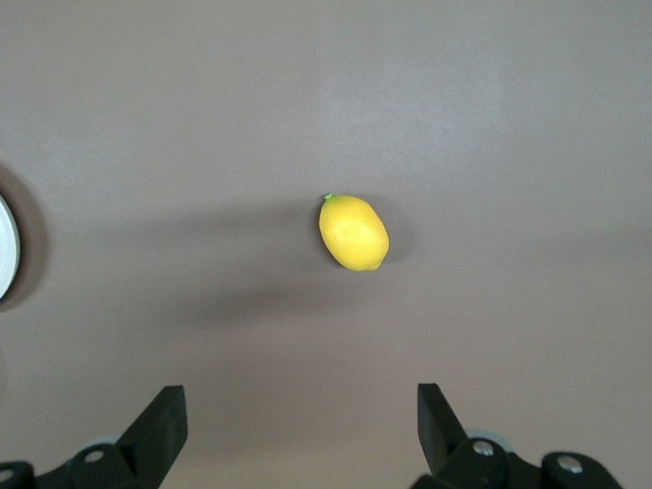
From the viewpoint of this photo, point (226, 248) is 45.6 centimeters away.
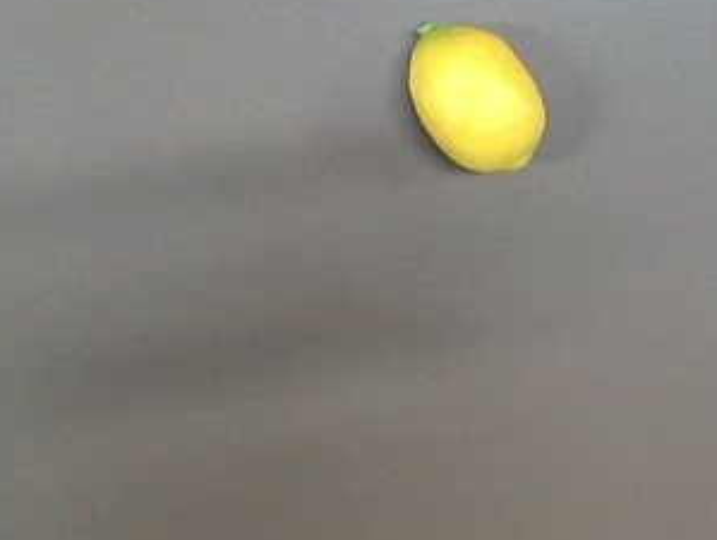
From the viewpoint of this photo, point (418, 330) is 57.2 centimeters away.
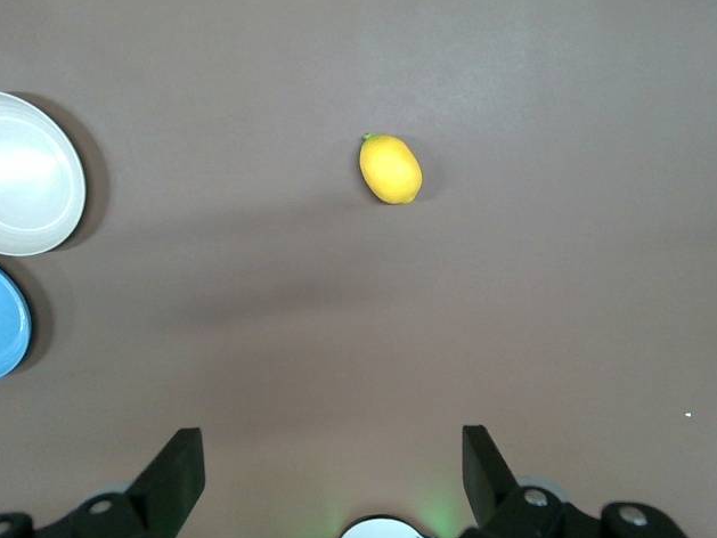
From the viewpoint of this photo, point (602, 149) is 53.8 centimeters away.
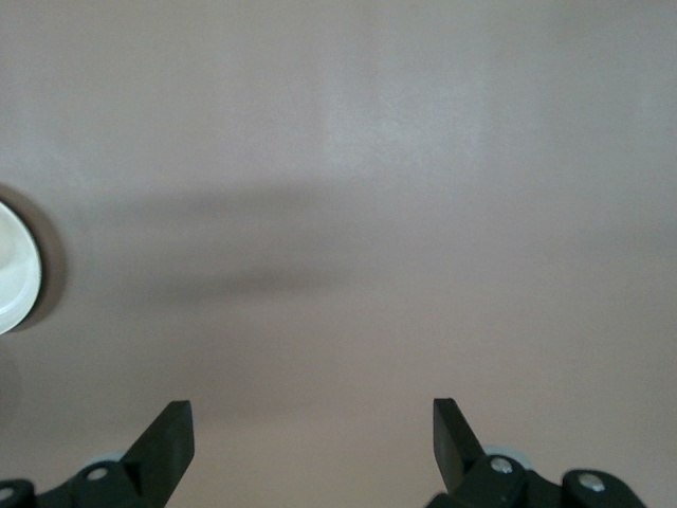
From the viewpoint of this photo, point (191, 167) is 49.1 centimeters away.
